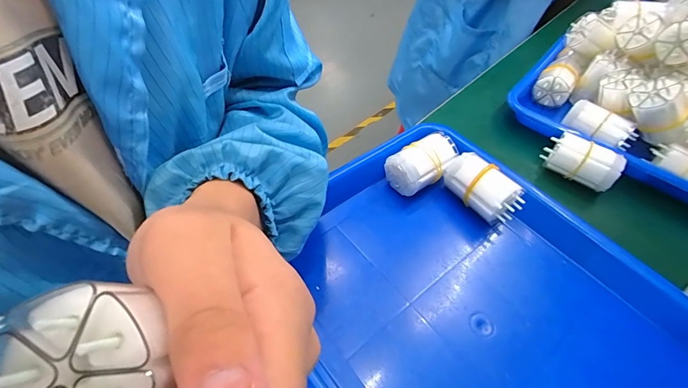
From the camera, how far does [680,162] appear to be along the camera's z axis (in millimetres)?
335

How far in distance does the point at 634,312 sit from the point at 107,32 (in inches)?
14.76

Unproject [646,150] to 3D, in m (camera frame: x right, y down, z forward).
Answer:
(0.306, -0.044, 0.361)

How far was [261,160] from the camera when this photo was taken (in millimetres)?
195

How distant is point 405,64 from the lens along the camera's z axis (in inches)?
35.97

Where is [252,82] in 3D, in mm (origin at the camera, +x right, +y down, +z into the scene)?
(-78, -94, 302)

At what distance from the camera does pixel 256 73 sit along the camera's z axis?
288 mm

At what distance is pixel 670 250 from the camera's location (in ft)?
1.127

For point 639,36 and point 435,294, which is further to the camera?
point 639,36

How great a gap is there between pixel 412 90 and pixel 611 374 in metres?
0.775

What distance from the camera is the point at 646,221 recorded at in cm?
34.7

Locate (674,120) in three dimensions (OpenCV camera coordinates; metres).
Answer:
(0.321, -0.071, 0.347)

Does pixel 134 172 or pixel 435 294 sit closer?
pixel 134 172

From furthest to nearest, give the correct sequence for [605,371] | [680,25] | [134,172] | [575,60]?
[575,60] > [680,25] > [605,371] > [134,172]

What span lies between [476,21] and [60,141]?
75.5 cm

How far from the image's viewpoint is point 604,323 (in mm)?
269

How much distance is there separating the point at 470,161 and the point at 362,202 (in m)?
0.103

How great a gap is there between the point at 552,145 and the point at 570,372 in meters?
0.212

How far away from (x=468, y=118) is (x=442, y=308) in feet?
0.781

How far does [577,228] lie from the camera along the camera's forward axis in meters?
0.293

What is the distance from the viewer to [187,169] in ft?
0.628

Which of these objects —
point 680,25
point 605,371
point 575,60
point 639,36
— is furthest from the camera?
point 575,60

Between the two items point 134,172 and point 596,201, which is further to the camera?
point 596,201
